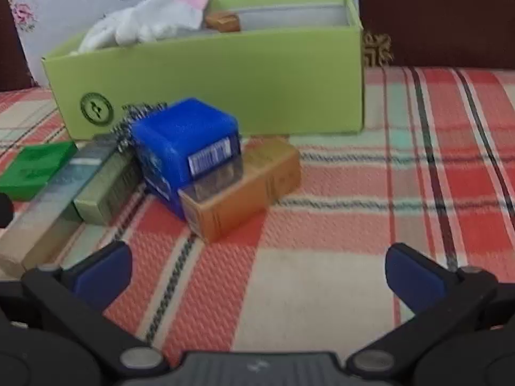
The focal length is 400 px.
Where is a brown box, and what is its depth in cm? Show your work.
Pixel: (239, 189)
Edge pixels: (187, 221), (299, 154)
Size in pixels = sqrt((299 - 187)**2 + (221 - 154)**2) = 131 px
Physical size ~ 8.3 cm
Distance = focal length * physical size / size in pixels = 400 * 8.3 / 131 = 25.3 cm
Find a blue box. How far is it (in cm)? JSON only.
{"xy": [189, 138], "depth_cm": 23.1}
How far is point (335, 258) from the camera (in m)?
0.21
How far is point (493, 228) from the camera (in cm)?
20.9
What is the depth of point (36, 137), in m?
0.38
